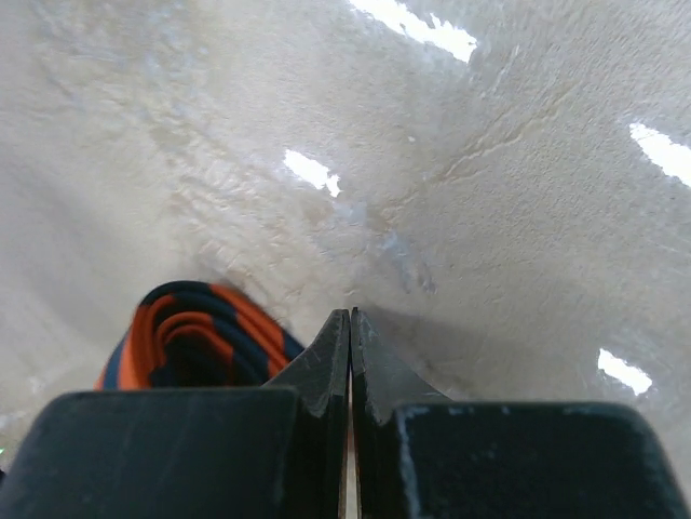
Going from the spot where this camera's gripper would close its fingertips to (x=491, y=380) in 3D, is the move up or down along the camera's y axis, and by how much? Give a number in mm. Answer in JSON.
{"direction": "down", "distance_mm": 21}

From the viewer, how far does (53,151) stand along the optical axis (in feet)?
0.65

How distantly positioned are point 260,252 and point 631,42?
0.13 meters

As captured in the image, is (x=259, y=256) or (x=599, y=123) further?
(x=259, y=256)

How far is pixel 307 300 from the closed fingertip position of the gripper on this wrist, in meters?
0.02

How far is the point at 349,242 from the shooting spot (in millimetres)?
149

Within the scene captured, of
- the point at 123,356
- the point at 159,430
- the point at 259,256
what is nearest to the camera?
the point at 159,430

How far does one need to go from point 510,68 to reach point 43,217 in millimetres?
229

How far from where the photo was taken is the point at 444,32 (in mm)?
117

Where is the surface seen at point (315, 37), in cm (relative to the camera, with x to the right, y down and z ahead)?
(-1.2, -7.2, 13.2)

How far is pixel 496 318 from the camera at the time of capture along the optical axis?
13.6 cm

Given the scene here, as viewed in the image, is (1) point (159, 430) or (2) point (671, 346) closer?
(1) point (159, 430)

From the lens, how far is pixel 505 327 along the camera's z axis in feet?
0.45

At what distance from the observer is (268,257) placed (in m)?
0.17

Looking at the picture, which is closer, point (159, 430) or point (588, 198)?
point (159, 430)

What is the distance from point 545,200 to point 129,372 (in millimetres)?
138

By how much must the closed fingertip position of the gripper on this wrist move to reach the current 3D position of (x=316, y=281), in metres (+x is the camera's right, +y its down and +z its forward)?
(-0.013, -0.012, 0.011)

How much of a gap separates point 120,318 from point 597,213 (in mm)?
216

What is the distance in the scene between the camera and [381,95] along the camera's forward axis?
130 millimetres

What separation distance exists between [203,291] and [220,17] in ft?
0.32

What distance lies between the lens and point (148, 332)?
0.15 meters

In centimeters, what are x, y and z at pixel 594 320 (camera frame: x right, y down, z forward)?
(7.1, 1.6, 12.4)

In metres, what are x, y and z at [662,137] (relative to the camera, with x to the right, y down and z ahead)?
(0.077, -0.032, 0.105)

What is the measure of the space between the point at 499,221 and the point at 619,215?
3.1cm

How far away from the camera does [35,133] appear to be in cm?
20.0

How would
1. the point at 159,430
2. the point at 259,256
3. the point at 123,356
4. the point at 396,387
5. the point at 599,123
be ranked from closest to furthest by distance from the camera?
the point at 159,430 < the point at 396,387 < the point at 599,123 < the point at 123,356 < the point at 259,256

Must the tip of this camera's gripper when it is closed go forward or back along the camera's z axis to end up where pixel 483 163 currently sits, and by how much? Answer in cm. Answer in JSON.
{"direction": "back", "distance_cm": 2.6}
